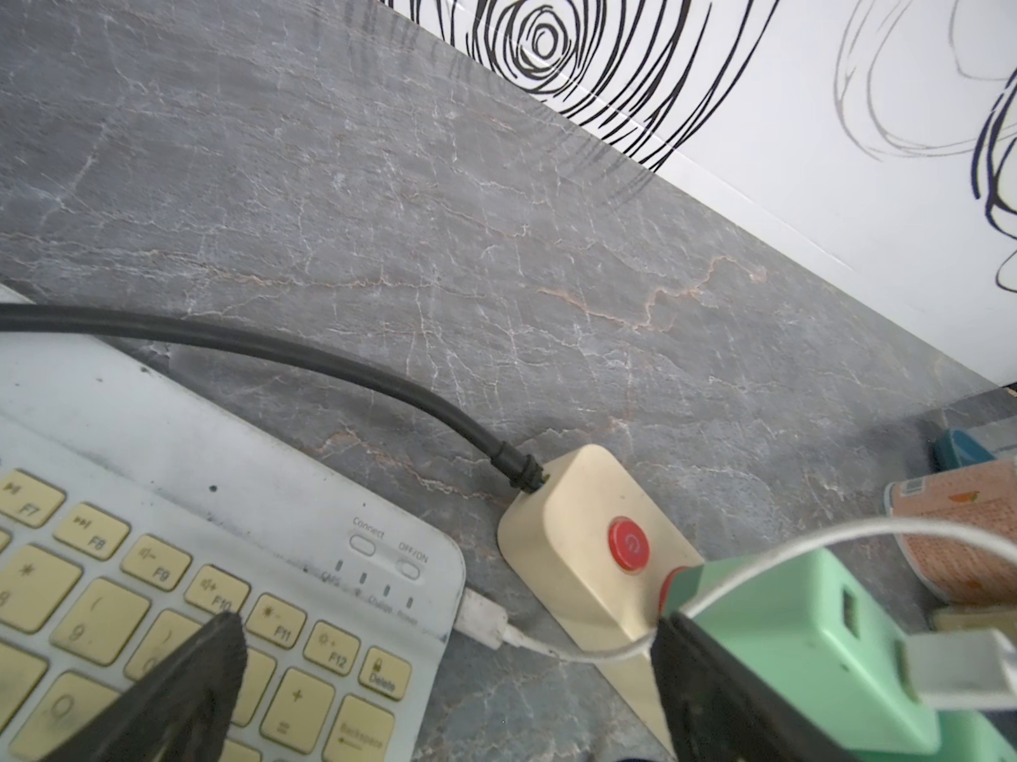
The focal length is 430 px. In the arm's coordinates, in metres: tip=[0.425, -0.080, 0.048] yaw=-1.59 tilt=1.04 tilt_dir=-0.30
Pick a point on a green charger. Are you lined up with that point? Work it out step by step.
Green charger: at (801, 623)
Where the gripper would land if lowered straight down: (394, 629)
Error right in the image ≈ 0.074 m
Error up in the image ≈ 0.001 m
Image right, in the arm's axes = (cos(yaw), sin(yaw)) = (cos(-1.59), sin(-1.59)) = (-0.019, -1.000)
Image up, in the arm's axes = (-sin(yaw), cos(yaw)) = (1.000, -0.019)
Move = error right · image right + error up · image up = 0.074 · (-0.019, -1.000) + 0.001 · (1.000, -0.019) = (0.000, -0.074) m
Goal = tip + move = (0.425, -0.080) + (0.000, -0.074) = (0.425, -0.154) m
Distance to move = √(0.000² + (-0.074)²) = 0.074 m
Lined up (within 0.02 m)? 0.074 ≥ 0.02, so no
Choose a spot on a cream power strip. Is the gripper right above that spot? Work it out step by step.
Cream power strip: at (593, 546)
Where the gripper would land if lowered straight down: (394, 629)
Error right in the image ≈ 0.058 m
Error up in the image ≈ 0.023 m
Image right, in the arm's axes = (cos(yaw), sin(yaw)) = (cos(-1.59), sin(-1.59)) = (-0.019, -1.000)
Image up, in the arm's axes = (-sin(yaw), cos(yaw)) = (1.000, -0.019)
Move = error right · image right + error up · image up = 0.058 · (-0.019, -1.000) + 0.023 · (1.000, -0.019) = (0.022, -0.058) m
Goal = tip + move = (0.425, -0.080) + (0.022, -0.058) = (0.447, -0.138) m
Distance to move = √(0.022² + (-0.058)²) = 0.062 m
Lined up (within 0.02 m)? 0.062 ≥ 0.02, so no
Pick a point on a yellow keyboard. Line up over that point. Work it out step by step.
Yellow keyboard: at (34, 578)
Where the gripper would land if lowered straight down: (394, 629)
Error right in the image ≈ -0.088 m
Error up in the image ≈ 0.009 m
Image right, in the arm's axes = (cos(yaw), sin(yaw)) = (cos(-1.59), sin(-1.59)) = (-0.019, -1.000)
Image up, in the arm's axes = (-sin(yaw), cos(yaw)) = (1.000, -0.019)
Move = error right · image right + error up · image up = -0.088 · (-0.019, -1.000) + 0.009 · (1.000, -0.019) = (0.011, 0.088) m
Goal = tip + move = (0.425, -0.080) + (0.011, 0.088) = (0.436, 0.008) m
Distance to move = √(0.011² + 0.088²) = 0.089 m
Lined up before moving (within 0.02 m)? 0.089 ≥ 0.02, so no
